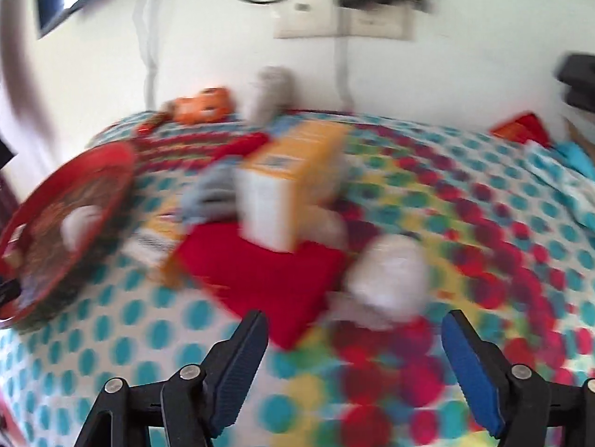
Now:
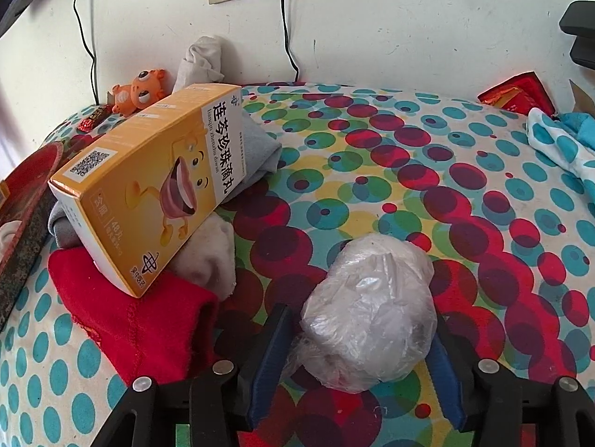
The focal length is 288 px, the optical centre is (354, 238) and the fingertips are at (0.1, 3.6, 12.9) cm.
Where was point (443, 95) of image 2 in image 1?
[463, 129]
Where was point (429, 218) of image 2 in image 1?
[457, 220]
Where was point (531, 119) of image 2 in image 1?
[529, 149]
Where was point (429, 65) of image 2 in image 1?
[453, 104]
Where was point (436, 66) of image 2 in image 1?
[458, 105]
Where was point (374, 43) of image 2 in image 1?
[410, 84]
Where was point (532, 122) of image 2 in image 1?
[530, 152]
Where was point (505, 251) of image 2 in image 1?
[507, 241]
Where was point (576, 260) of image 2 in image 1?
[559, 251]
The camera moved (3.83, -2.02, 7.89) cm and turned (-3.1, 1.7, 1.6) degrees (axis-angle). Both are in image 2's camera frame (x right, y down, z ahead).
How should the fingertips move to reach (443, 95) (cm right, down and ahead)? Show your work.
Match in image 1: (463, 129)
Lens distortion: too large to triangulate
Depth ≈ 27.7 cm
Right of the camera ≈ 9.7 cm
Down from the camera ≈ -15.6 cm
Offset = (right, down, depth) − fingertips = (9.7, -15.6, 27.7) − (0.1, 3.6, 12.9) = (9.6, -19.2, 14.8) cm
If I closed now, would that point be between the fingertips? no
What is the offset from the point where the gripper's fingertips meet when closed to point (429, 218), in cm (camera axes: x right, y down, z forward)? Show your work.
Match in image 1: (457, 220)
Lens distortion: too large to triangulate
Depth ≈ 16.5 cm
Right of the camera = (x − centre x) × depth ÷ focal length = (429 − 354) × 16.5 ÷ 288 = 4.3 cm
Down from the camera = (y − centre y) × depth ÷ focal length = (218 − 238) × 16.5 ÷ 288 = -1.1 cm
Offset = (right, down, depth) − fingertips = (4.3, -1.1, 16.5) − (0.1, 3.6, 12.9) = (4.2, -4.7, 3.6) cm
If I closed now, would that point be between the fingertips? no
